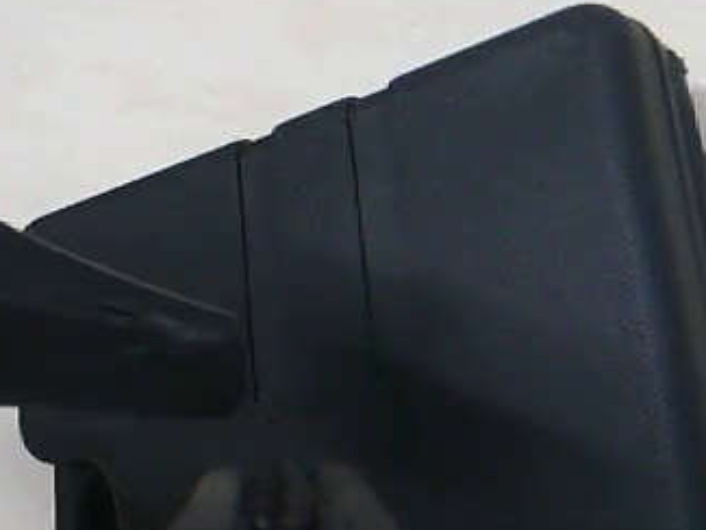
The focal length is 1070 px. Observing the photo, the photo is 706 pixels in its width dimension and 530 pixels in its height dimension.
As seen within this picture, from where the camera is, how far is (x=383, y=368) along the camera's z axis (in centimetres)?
26.3

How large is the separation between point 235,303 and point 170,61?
0.172 m

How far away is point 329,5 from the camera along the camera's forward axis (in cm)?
39.2

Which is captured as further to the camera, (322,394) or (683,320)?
(322,394)

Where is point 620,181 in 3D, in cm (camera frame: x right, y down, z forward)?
(5.9, -1.8, 24.5)

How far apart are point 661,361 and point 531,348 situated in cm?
2.8

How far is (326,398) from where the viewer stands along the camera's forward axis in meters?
0.270

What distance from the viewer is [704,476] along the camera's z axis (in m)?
0.223

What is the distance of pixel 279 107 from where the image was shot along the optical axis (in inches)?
15.49

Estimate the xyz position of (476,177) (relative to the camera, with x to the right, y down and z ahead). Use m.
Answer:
(0.029, -0.021, 0.262)

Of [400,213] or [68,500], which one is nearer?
[400,213]

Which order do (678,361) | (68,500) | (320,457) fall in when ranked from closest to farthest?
(678,361) → (320,457) → (68,500)

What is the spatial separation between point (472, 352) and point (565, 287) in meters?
0.026

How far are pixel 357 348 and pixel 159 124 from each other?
19.3 centimetres

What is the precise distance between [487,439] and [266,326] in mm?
71

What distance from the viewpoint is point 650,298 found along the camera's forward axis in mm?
235

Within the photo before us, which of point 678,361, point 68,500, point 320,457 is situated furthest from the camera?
point 68,500

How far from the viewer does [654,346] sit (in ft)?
0.759

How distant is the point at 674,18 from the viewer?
319 millimetres

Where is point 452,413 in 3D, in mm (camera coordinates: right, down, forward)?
(23, 35, 251)

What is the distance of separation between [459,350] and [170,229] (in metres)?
0.103

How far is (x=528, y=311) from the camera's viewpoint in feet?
0.810

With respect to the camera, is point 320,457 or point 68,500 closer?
point 320,457
